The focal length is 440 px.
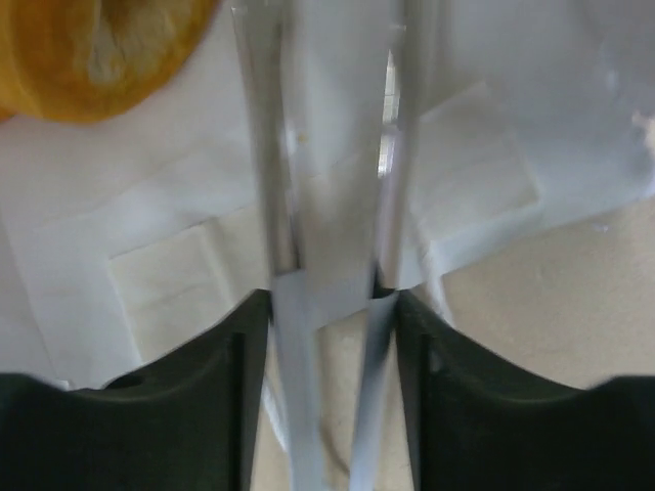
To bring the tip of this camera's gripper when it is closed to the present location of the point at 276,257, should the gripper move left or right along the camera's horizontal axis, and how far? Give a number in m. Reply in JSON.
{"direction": "left", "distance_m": 0.022}

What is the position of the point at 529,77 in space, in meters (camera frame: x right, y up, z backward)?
(0.065, 0.054, -0.141)

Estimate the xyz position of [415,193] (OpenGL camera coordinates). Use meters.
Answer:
(0.031, 0.018, -0.155)

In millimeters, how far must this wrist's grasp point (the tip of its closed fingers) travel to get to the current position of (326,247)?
24

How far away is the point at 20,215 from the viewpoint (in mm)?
210

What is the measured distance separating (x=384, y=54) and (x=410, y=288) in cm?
8.2

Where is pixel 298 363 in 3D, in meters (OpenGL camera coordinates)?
(-0.012, -0.048, -0.181)

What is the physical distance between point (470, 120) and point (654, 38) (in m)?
0.058

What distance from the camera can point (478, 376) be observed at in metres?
0.076

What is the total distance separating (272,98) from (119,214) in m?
0.086

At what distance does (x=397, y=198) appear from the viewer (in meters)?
0.156

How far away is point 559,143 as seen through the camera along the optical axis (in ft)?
0.466

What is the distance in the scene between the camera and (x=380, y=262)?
162 mm

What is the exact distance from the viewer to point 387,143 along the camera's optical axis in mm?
154

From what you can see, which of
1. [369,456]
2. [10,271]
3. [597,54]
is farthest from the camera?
[10,271]

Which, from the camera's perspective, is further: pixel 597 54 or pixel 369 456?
pixel 369 456

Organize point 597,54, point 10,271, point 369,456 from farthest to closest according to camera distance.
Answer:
point 10,271, point 369,456, point 597,54

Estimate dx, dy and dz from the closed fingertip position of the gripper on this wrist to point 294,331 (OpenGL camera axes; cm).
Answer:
(-1.5, -1.7, -2.9)

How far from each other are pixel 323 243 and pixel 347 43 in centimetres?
7.1

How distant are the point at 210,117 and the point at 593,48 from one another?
0.134 m

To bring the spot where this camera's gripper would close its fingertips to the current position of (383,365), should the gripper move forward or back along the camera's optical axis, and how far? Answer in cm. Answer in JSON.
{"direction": "forward", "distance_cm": 2.1}

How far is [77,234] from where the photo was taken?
0.201m

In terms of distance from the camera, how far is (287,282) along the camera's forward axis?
0.569ft

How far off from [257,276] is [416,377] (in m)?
0.083

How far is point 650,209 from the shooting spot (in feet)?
0.459

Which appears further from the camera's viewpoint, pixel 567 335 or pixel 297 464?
pixel 297 464
